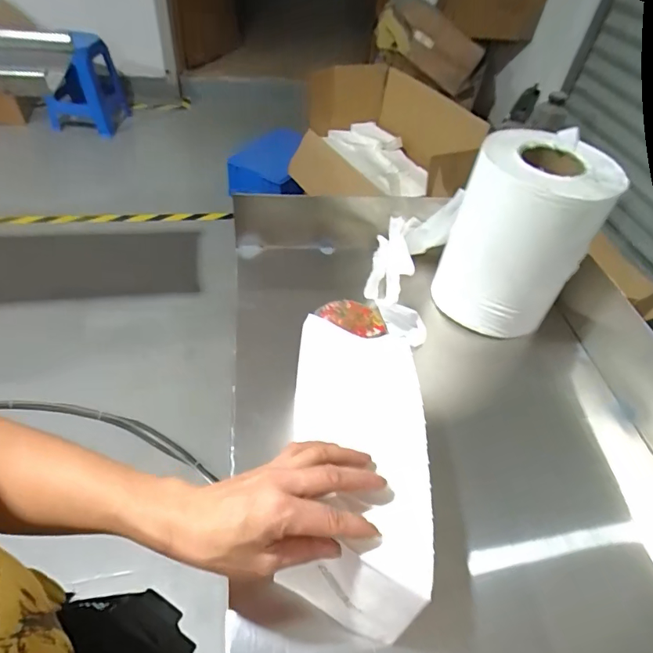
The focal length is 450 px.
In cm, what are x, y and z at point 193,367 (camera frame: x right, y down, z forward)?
(-51.1, 15.8, 172.1)

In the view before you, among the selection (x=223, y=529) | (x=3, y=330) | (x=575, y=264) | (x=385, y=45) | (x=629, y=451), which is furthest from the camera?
(x=385, y=45)

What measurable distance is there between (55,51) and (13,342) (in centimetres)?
101.6

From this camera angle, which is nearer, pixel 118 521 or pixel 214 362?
pixel 118 521

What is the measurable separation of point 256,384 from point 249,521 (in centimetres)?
74.7

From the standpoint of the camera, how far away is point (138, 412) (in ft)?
5.594

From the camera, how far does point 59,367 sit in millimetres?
1679

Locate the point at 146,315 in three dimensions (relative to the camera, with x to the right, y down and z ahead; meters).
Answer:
(-0.692, -0.041, 1.714)

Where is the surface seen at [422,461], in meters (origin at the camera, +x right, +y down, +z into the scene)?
(0.081, 0.115, 0.379)

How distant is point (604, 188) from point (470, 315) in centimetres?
22.2

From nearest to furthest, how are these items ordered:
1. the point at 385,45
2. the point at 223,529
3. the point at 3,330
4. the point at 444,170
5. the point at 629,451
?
the point at 223,529
the point at 629,451
the point at 444,170
the point at 3,330
the point at 385,45

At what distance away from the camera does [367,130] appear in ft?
6.948

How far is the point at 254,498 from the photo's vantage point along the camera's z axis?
11.70 inches

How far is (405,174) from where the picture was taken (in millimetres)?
2022

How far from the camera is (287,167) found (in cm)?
221.5

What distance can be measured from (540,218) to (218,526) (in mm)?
455

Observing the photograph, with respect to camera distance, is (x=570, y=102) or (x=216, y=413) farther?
(x=570, y=102)

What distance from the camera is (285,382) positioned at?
1030 mm

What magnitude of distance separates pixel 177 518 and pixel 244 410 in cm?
76.7

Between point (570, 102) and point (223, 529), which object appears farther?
point (570, 102)

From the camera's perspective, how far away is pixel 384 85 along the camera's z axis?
7.098 feet

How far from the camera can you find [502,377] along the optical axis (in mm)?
748

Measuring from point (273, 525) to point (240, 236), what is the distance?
544 millimetres
